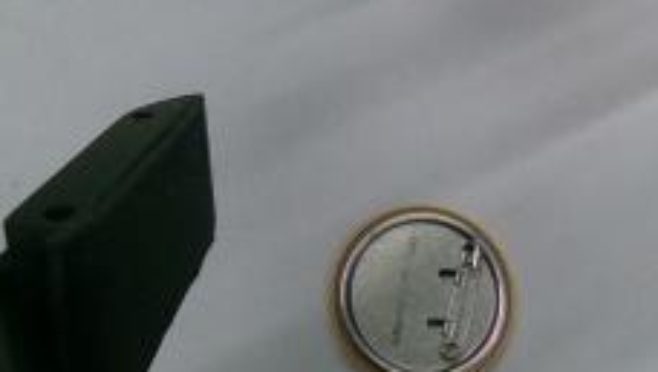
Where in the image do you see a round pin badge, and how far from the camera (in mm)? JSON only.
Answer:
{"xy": [422, 301], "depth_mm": 154}

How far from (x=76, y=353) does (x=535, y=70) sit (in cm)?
14.2

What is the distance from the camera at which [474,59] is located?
0.576 ft

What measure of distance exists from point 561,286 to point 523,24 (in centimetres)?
7.7

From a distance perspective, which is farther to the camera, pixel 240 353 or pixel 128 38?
pixel 128 38

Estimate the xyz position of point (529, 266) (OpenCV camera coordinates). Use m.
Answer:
(0.051, 0.021, 0.157)

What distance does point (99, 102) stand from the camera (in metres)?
0.176

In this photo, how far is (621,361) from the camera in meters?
0.149

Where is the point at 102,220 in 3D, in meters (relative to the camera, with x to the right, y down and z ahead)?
(-0.025, 0.004, 0.073)

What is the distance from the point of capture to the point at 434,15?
7.09 inches

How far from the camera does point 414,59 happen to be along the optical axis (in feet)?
0.578

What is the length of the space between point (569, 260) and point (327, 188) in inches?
2.57

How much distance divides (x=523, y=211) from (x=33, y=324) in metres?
0.121

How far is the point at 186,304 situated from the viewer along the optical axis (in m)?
0.159

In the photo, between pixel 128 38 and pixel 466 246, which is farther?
pixel 128 38

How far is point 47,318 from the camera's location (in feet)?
0.237

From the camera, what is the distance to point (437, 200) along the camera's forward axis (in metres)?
0.163
